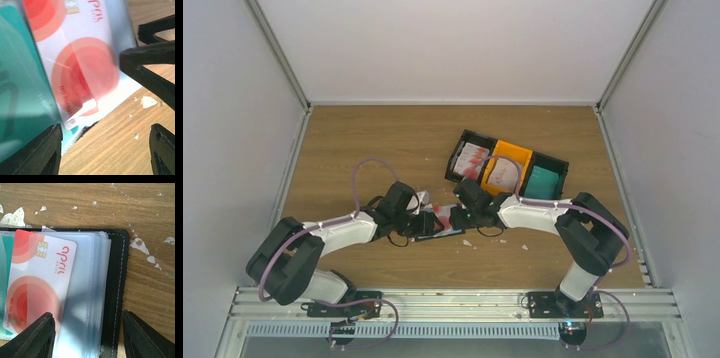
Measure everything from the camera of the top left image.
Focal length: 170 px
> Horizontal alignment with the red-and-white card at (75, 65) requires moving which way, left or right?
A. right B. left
B
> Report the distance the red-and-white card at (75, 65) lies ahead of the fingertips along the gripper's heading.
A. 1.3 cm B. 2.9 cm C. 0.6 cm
B
